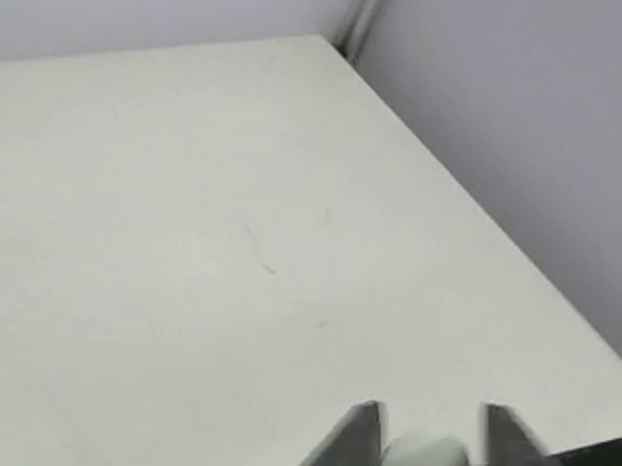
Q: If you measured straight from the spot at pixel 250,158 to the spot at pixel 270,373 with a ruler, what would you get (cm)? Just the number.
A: 24.7
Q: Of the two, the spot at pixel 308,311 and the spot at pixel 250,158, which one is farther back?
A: spot at pixel 250,158
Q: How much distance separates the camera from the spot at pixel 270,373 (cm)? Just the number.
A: 60.9
